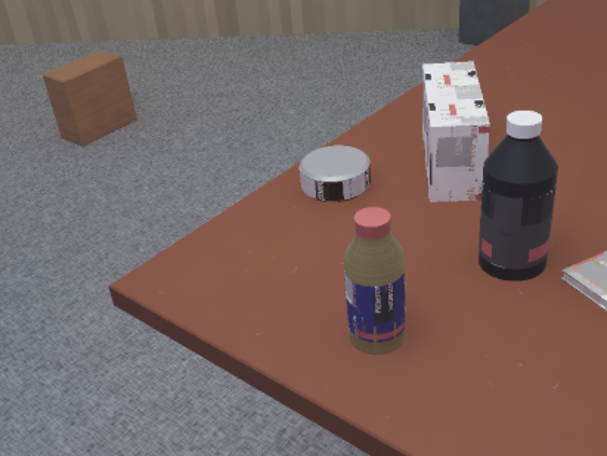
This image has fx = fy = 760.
Looking at the bottle @ (517, 201) and the can @ (335, 173), what sits nearer the lens is the bottle.
From the lens, the box @ (454, 132) is about 83 cm away.
The camera is separated from pixel (517, 123) by 68 cm.
The camera is separated from pixel (123, 229) by 224 cm.
The distance from the camera to pixel (296, 137) is 263 cm.
From where the picture was taken, pixel (480, 140) is about 84 cm away.
Pixel (152, 360) appears at a camera distance of 175 cm.
The distance between the lens and pixel (465, 199) is 88 cm.
